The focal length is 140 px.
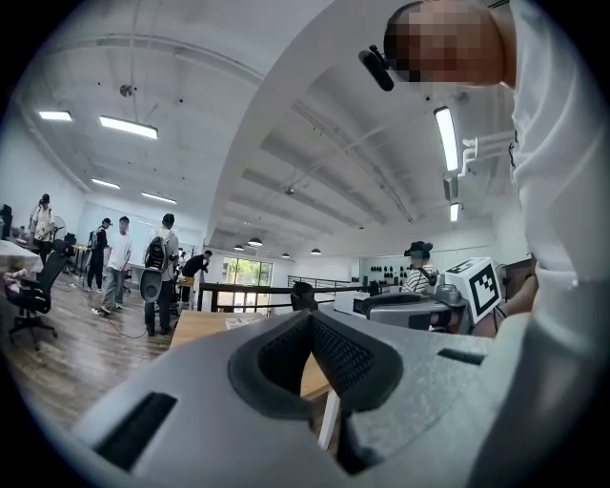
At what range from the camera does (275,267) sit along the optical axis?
711.7 cm

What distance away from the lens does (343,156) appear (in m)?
2.752

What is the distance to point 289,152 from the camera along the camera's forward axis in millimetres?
2799

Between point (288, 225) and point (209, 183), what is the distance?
151.32 inches

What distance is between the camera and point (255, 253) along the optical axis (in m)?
6.917

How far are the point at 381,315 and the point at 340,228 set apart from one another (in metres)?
7.195

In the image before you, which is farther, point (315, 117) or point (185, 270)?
point (185, 270)

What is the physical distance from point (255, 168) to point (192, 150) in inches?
65.00

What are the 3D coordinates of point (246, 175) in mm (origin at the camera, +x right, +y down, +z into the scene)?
(-1639, -1779, 3561)

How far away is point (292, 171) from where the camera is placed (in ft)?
11.427

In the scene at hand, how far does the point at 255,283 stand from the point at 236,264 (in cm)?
127.9

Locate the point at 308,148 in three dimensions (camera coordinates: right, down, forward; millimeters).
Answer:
(34, -1910, 2660)

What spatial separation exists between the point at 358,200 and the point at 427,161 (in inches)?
93.91

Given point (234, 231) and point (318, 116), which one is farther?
point (234, 231)

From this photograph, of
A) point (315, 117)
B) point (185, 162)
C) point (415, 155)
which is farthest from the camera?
point (185, 162)

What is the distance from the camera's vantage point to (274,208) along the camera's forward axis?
5.565 m

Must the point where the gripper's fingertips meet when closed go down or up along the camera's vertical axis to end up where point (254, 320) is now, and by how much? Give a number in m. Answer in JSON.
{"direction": "down", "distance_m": 0.632}

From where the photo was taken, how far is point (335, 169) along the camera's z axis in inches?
125.74

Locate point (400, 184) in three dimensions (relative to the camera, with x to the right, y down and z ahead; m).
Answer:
(2.341, -1.412, 3.081)

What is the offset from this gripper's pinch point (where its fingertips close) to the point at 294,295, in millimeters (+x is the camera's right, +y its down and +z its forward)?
(-134, 540, 1384)

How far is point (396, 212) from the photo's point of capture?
483.3 centimetres

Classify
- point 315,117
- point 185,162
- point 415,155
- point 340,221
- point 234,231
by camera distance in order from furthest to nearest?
point 234,231 → point 340,221 → point 185,162 → point 415,155 → point 315,117

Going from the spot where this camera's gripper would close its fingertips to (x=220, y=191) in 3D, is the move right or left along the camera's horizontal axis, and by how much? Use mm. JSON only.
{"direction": "left", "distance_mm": 1132}

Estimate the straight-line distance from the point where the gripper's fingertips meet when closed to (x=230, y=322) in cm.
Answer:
119.1

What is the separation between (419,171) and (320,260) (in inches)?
216.41

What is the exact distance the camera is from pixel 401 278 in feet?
18.426
